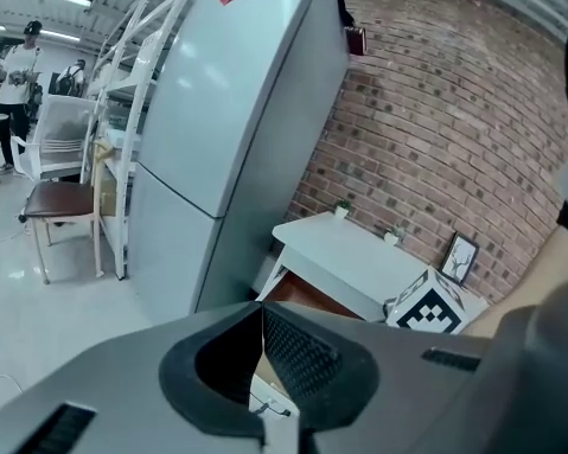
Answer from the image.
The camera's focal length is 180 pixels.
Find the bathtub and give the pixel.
no bathtub visible
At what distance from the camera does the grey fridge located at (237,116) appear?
13.8 in
